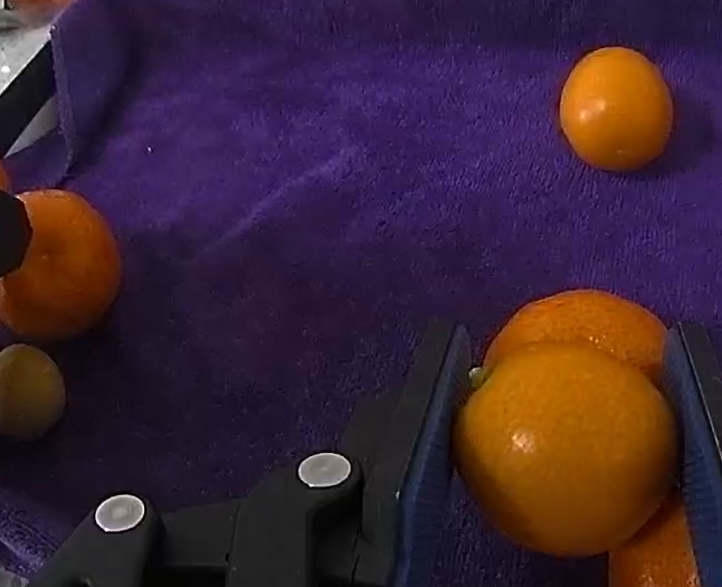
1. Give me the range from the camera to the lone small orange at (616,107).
The distance between the lens and the lone small orange at (616,107) is 6.6 inches.
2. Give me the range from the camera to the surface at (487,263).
The distance between the lens and the surface at (487,263) is 7.0 inches.
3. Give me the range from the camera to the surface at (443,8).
The distance between the lens and the surface at (443,8) is 8.7 inches.
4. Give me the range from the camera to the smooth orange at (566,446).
The distance between the lens and the smooth orange at (566,446) is 3.6 inches.
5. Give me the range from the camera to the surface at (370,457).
The distance between the lens and the surface at (370,457) is 3.5 inches.
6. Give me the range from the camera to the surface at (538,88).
The distance between the lens and the surface at (538,88) is 8.3 inches.
